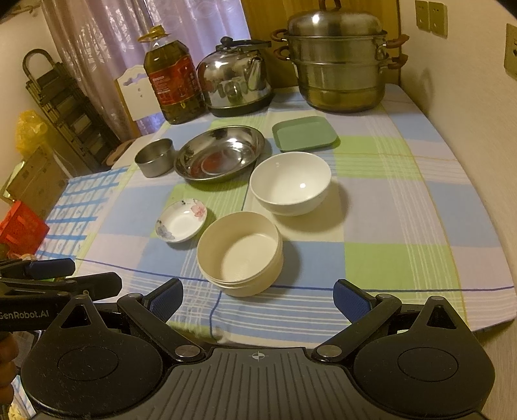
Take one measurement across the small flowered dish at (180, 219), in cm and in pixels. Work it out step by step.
True size: about 10.5 cm
Opposite edges: (158, 236), (205, 206)
Size in the image = sqrt((205 - 158)^2 + (236 - 206)^2) = 56 px
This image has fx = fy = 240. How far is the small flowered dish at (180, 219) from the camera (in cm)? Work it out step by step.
Distance from the camera = focal length * true size / size in the image = 240 * 10.5 / 56 = 45.0 cm
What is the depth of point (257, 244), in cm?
37.2
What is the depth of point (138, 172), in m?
0.612
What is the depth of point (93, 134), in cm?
190.4
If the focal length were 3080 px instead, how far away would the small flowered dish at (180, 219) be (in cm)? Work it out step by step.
Distance from the camera = focal length * true size / size in the image = 3080 * 10.5 / 56 = 577.5 cm
